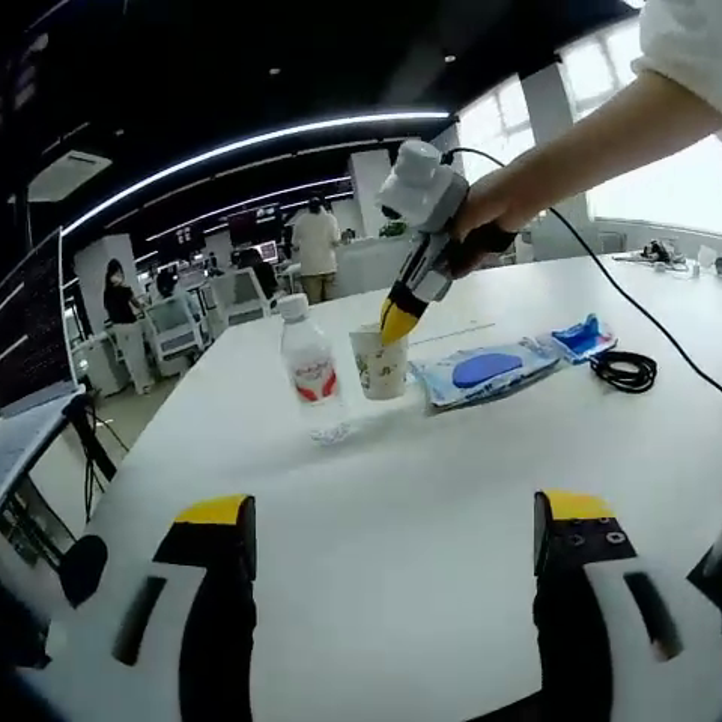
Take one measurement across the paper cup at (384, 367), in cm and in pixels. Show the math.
Physical size ≈ 8.9 cm
Endpoints: (374, 324), (392, 397)
Size in pixels = sqrt((392 - 374)^2 + (397 - 324)^2) = 75 px
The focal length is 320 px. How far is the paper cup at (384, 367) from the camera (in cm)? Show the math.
Depth = focal length * physical size / size in pixels = 320 * 8.9 / 75 = 38.0 cm
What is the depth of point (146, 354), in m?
2.792
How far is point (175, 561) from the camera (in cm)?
5.3
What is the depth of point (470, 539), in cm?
21.9
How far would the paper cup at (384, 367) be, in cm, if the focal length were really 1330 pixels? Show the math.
Depth = focal length * physical size / size in pixels = 1330 * 8.9 / 75 = 157.8 cm
